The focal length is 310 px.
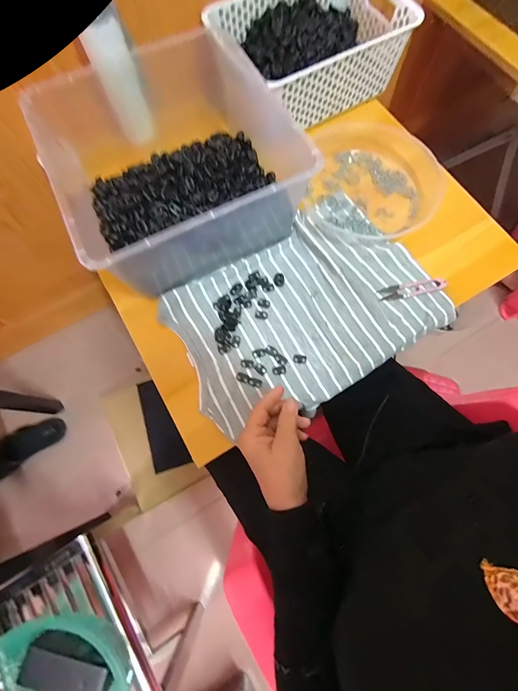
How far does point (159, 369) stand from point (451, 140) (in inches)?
50.80

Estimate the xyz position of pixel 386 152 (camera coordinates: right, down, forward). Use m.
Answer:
(0.225, -0.341, 0.548)

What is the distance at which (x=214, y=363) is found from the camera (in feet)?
1.450

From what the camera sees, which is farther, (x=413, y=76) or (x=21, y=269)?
(x=413, y=76)

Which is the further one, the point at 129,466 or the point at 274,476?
the point at 129,466

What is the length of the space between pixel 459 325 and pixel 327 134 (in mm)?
814

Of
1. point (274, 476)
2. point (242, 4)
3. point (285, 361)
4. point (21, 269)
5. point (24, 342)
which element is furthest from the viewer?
point (24, 342)

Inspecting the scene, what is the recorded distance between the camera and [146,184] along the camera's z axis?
18.59 inches

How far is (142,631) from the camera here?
703mm

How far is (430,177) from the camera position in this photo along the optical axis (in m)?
0.526

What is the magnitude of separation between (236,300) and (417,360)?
890mm

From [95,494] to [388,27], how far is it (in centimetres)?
120.2

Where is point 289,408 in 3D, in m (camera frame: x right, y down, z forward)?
(0.035, 0.073, 0.359)

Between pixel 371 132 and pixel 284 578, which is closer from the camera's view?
pixel 284 578

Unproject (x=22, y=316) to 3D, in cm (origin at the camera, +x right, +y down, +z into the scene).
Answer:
(-66.0, -8.2, 86.8)

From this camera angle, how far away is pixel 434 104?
1.022 metres

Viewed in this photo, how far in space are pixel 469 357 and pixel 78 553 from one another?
3.922 ft

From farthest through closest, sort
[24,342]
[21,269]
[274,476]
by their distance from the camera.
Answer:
[24,342] > [21,269] > [274,476]

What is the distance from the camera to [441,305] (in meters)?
0.463

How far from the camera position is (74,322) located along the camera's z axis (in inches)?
37.52

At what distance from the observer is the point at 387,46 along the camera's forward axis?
19.56 inches

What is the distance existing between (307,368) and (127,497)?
72.2 cm

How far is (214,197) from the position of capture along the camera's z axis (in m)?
0.488
